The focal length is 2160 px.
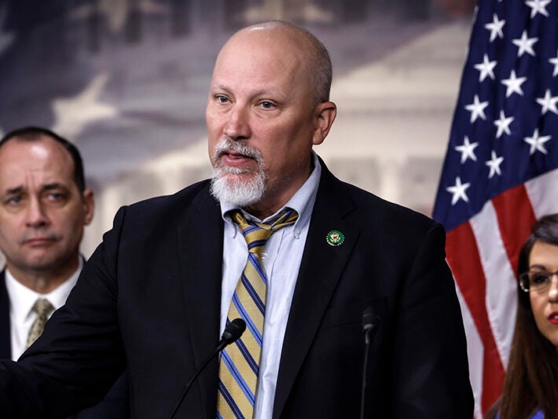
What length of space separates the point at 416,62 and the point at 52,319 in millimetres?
4879

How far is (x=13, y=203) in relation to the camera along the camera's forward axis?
24.5 feet

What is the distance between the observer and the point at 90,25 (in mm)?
10392

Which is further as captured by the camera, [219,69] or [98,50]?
[98,50]

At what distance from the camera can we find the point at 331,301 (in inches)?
184

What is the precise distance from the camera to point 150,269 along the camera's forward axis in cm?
492

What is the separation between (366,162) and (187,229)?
475 cm

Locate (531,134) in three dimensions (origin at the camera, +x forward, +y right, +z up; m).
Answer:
(7.75, 0.91, 0.27)

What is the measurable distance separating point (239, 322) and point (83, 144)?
616 cm

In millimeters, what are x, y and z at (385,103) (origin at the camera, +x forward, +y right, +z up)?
(9719, 477, 475)

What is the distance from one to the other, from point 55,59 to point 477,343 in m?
3.47

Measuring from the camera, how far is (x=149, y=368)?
468cm

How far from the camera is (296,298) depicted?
15.3ft

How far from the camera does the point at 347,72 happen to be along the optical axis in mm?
9802

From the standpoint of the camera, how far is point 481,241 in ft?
25.7

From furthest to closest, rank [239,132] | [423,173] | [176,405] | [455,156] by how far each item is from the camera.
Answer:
[423,173] → [455,156] → [239,132] → [176,405]

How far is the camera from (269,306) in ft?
15.6

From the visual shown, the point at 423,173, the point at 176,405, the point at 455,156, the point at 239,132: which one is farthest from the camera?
the point at 423,173

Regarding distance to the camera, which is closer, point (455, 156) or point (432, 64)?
point (455, 156)

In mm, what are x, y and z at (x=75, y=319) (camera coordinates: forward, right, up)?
(4919, -465, -250)

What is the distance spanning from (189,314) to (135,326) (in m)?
0.15

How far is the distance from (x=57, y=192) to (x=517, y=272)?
161 centimetres
